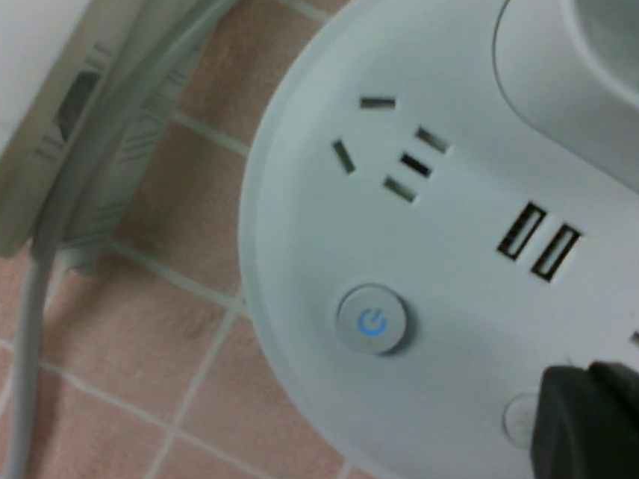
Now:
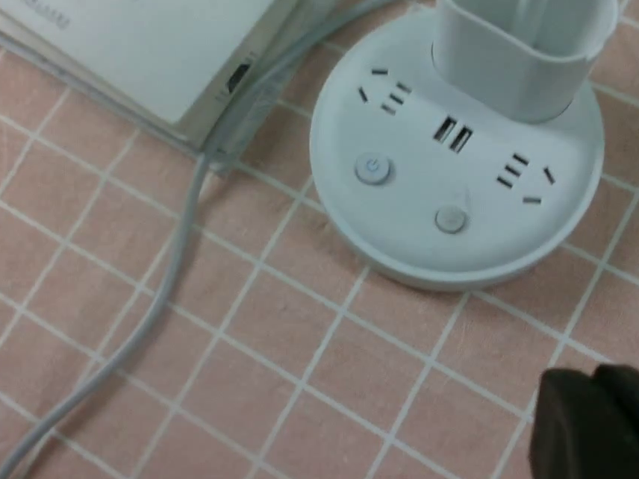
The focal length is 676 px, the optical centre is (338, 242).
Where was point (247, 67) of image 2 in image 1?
[95, 77]
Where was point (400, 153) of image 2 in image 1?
[429, 284]
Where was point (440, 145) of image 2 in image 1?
[512, 266]
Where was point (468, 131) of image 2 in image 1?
[572, 234]
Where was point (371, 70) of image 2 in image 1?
[359, 100]
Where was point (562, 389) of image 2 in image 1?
on the gripper
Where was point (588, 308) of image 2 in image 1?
out of view
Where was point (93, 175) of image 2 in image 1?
out of view
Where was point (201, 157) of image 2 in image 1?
[27, 258]
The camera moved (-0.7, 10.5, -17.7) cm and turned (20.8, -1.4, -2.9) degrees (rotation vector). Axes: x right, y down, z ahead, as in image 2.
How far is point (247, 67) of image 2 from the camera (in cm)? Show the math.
In image 1: (95, 77)
Lens distortion: small
With the camera's turn undone = (95, 77) rotated by (-20.8, 1.4, 2.9) degrees = (121, 315)
Shift in y = 315 − 67 = 248 px
Pixels from centre = 315 − 242 = 73 px
Depth = (focal length × move down − pixels from centre × move ahead) / shift = (676 × 10.5 − 73 × (-17.7)) / 248 = (7098 − (-1292.1)) / 248 = 8390.1 / 248 = 33.8 cm
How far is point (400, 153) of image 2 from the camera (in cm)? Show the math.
In image 1: (429, 284)
Lens distortion: small
With the camera's turn undone = (429, 284) rotated by (-20.8, 1.4, 2.9) degrees = (447, 554)
Shift in y = 554 − 153 = 401 px
Pixels from centre = 554 − 242 = 312 px
Depth = (focal length × move down − pixels from centre × move ahead) / shift = (676 × 10.5 − 312 × (-17.7)) / 401 = (7098 − (-5522.4)) / 401 = 12620.4 / 401 = 31.5 cm
